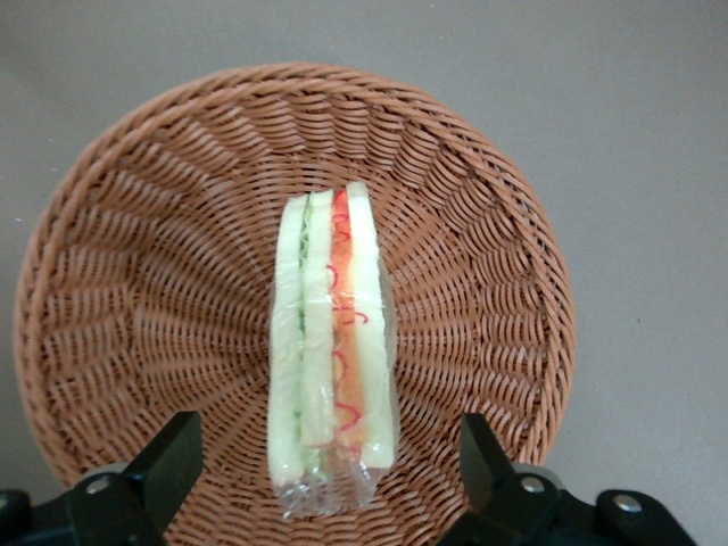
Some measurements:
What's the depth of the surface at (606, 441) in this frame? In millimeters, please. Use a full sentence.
Along the camera's viewing axis, the surface at (606, 441) is 305 millimeters out.

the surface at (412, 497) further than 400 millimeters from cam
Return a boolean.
false

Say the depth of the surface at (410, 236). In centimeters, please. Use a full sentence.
Along the camera's viewing axis, the surface at (410, 236) is 26.7 centimeters out.

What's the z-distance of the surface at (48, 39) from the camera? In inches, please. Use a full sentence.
Along the camera's viewing axis, the surface at (48, 39) is 10.3 inches out.

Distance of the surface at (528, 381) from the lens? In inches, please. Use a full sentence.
The distance between the lens and the surface at (528, 381) is 9.8 inches.

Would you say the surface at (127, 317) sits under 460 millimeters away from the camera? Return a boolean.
true

